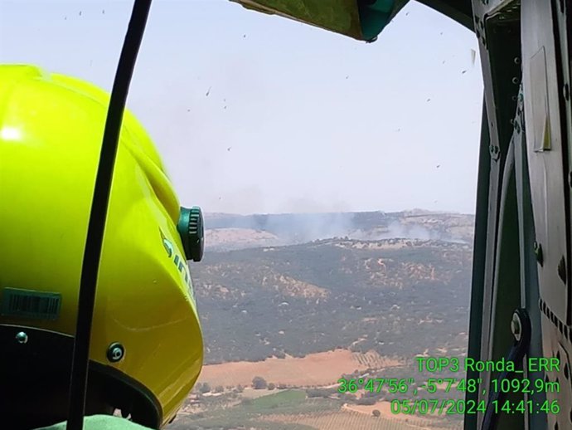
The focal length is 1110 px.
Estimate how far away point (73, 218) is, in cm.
70.4
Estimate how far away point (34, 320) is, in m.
0.697
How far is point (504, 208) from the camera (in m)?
0.820
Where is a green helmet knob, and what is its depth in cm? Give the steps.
Pixel: (191, 232)
Endpoints: (190, 208), (195, 261)
Size in pixels = sqrt((195 - 190)^2 + (261 - 208)^2) = 53 px
Physical size ≈ 3.8 cm
Depth = focal length * physical size / size in pixels = 1110 * 3.8 / 53 = 79.6 cm
